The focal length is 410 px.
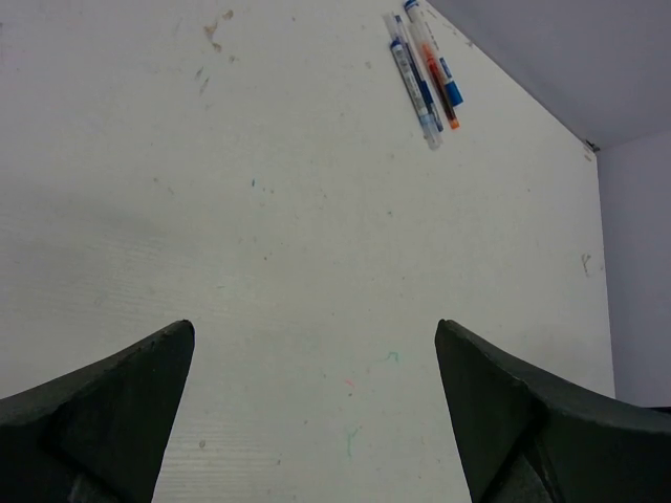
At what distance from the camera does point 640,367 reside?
0.742m

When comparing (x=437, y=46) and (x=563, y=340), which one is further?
(x=563, y=340)

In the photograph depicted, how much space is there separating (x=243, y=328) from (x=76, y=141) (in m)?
0.171

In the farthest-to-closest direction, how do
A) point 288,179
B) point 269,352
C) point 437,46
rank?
point 437,46 > point 288,179 > point 269,352

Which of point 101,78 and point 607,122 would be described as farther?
point 607,122

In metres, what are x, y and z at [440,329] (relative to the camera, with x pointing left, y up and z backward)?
(-0.035, -0.026, -0.143)

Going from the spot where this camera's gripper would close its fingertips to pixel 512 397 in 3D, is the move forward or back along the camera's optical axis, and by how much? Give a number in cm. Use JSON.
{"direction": "back", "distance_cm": 6.2}

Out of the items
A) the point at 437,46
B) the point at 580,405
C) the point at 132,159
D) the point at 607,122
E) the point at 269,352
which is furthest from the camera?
the point at 607,122

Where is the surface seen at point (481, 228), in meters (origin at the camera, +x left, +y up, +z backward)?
(-0.185, 0.034, -0.541)

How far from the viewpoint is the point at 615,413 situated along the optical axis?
0.066m

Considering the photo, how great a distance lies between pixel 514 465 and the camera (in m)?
0.086

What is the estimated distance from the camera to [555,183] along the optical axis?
27.78 inches

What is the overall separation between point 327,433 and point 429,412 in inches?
5.16

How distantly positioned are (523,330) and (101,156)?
1.761ft

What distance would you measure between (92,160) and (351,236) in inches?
8.73

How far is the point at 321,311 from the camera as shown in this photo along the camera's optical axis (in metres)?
0.362

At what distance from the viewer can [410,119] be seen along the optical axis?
48.3 centimetres

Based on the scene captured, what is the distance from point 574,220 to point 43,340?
782 millimetres

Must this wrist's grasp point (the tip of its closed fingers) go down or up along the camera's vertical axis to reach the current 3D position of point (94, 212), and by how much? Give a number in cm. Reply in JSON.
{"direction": "up", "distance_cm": 5.2}

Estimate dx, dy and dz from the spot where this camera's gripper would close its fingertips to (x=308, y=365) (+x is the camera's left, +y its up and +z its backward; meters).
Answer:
(0.020, -0.069, -0.198)

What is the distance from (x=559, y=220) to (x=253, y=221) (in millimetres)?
573

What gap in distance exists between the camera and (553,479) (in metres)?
0.071

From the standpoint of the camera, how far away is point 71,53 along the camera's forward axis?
0.269 metres

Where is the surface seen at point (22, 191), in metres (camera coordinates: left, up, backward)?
(0.191, 0.038, -0.242)

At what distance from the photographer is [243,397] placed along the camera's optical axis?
1.006 feet

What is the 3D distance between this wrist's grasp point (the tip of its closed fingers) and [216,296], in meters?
0.179

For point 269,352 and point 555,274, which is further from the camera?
point 555,274
